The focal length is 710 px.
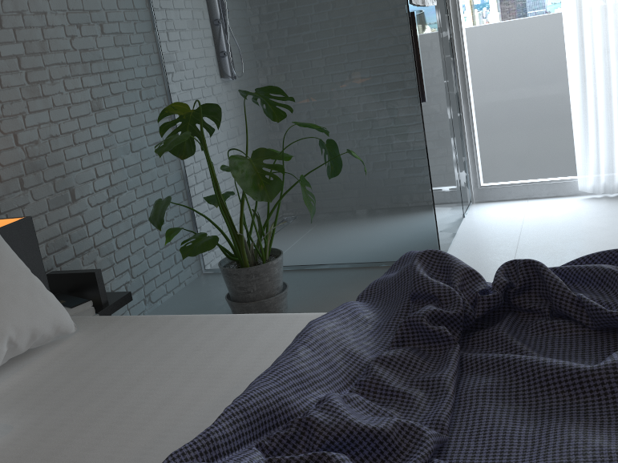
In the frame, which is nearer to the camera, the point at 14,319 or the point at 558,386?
the point at 558,386

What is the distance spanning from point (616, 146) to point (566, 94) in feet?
1.45

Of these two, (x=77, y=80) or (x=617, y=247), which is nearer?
(x=77, y=80)

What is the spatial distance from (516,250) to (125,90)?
2161mm

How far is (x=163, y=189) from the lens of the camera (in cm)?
382

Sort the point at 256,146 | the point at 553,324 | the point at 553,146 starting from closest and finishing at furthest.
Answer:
1. the point at 553,324
2. the point at 256,146
3. the point at 553,146

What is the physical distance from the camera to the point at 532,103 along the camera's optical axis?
4.46m

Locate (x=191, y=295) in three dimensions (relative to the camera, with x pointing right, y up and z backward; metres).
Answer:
(-0.63, -0.34, -3.81)

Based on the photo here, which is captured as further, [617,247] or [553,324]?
[617,247]

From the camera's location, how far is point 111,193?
340cm

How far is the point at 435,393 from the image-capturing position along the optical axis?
1.35m

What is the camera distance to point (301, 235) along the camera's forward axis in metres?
3.88

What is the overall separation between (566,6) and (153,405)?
3524 mm

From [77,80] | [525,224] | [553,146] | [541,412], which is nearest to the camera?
[541,412]

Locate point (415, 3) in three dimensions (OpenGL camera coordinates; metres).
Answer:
(0.53, 1.12, -3.44)

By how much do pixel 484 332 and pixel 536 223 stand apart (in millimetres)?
2700

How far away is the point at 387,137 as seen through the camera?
355cm

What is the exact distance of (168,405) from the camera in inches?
65.6

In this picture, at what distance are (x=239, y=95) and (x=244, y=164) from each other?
1.13m

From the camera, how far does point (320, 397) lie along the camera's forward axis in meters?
1.30

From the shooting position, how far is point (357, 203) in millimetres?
3713

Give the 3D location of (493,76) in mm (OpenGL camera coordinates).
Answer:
(1179, 992, -4493)

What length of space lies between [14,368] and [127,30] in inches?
82.8
